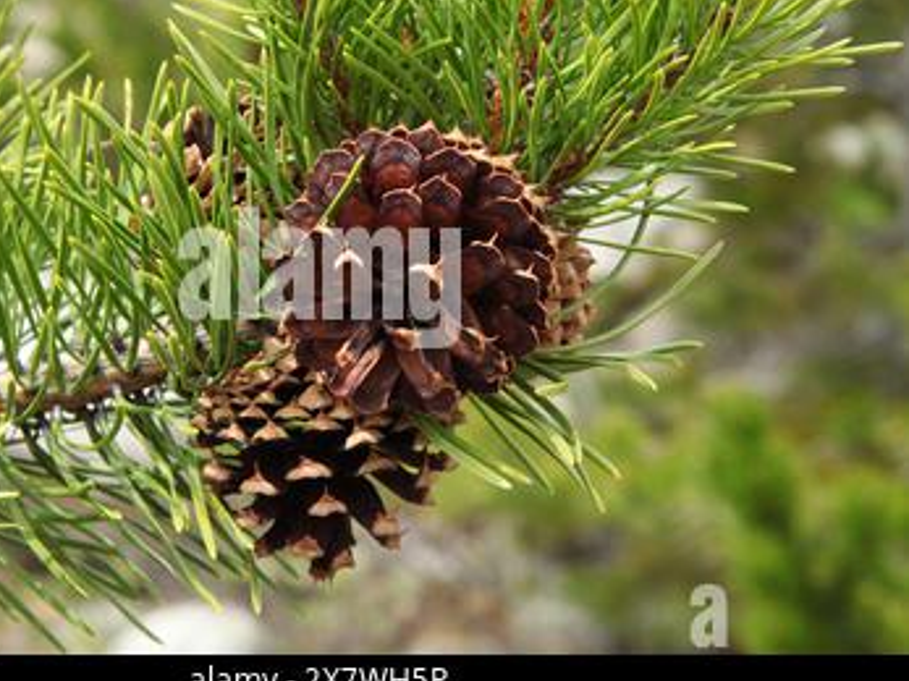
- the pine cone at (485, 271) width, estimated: 4.2 cm
